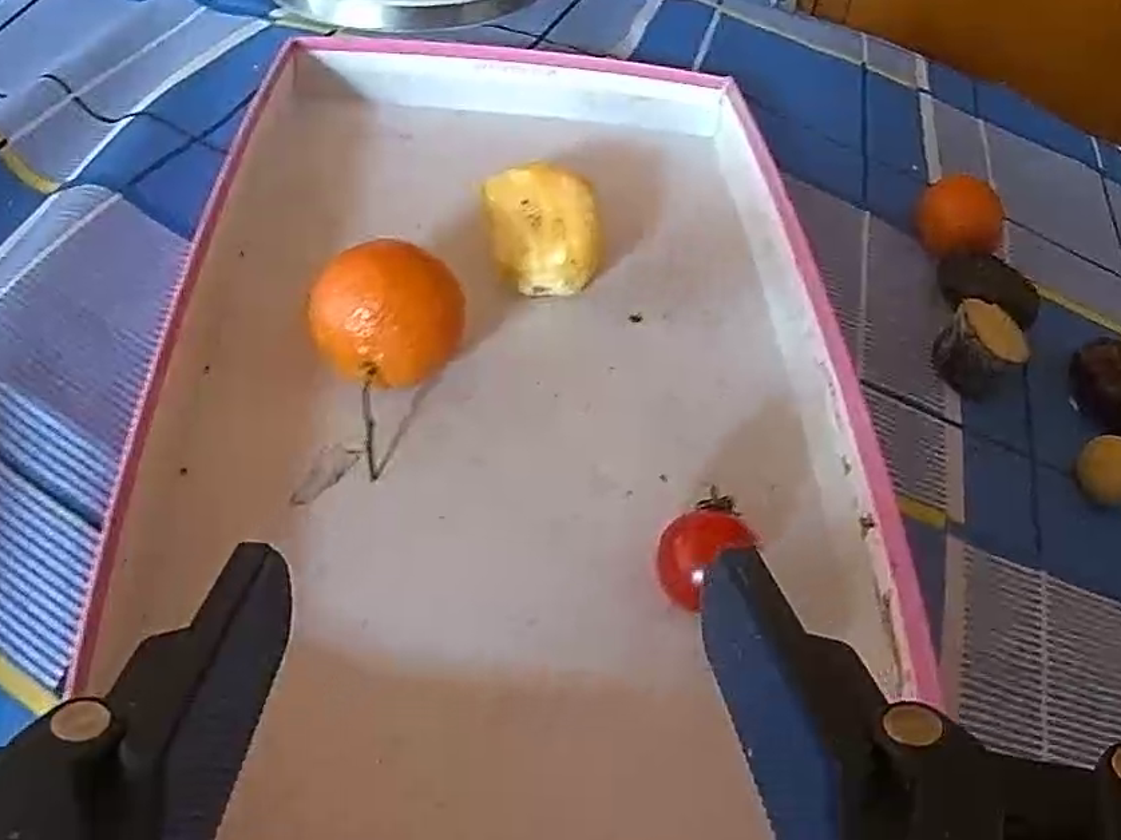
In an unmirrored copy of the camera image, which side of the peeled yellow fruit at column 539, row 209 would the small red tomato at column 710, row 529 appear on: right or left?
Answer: Right
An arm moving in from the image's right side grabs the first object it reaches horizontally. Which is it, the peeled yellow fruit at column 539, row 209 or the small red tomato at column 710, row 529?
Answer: The small red tomato
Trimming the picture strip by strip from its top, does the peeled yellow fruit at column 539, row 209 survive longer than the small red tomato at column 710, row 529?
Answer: No
